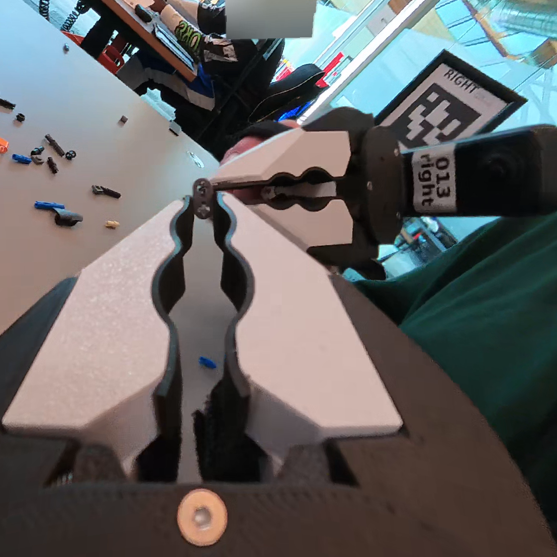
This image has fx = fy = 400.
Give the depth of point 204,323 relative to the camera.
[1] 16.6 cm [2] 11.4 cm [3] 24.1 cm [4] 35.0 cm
4
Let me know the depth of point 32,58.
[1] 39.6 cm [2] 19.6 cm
1
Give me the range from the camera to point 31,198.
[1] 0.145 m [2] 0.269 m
2
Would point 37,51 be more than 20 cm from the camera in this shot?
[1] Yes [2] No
1
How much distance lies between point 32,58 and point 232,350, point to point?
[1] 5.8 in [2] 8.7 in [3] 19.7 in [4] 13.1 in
3
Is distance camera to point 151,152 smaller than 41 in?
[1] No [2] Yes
2
